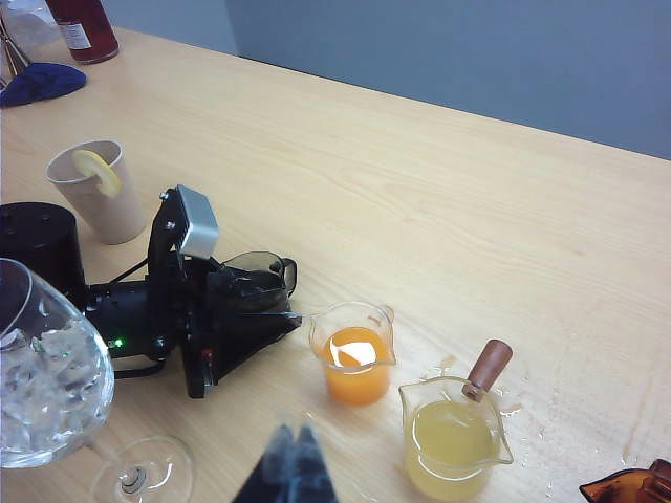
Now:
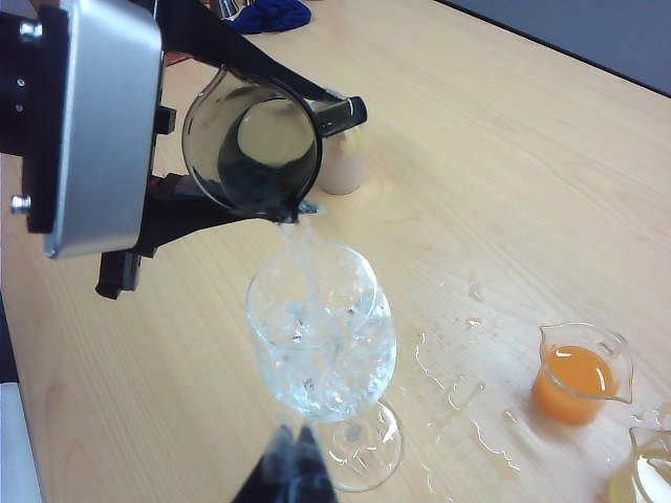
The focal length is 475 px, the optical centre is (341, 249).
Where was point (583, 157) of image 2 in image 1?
[354, 163]
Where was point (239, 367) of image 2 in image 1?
hidden
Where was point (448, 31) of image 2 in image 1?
[226, 75]
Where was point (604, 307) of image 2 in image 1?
[384, 288]
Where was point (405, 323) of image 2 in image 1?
hidden
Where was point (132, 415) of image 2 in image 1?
out of view
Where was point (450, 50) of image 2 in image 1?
[229, 91]
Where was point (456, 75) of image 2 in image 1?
[237, 112]
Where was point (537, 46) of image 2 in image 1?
[307, 77]
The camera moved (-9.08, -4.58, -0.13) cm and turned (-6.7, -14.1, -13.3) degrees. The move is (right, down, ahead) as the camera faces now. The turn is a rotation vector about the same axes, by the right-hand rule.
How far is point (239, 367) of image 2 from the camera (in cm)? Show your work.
Same point in image 1: hidden, so can't triangulate
Depth ≈ 43.2 cm
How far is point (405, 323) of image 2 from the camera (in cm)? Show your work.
Same point in image 1: hidden, so can't triangulate
Depth ≈ 44.2 cm
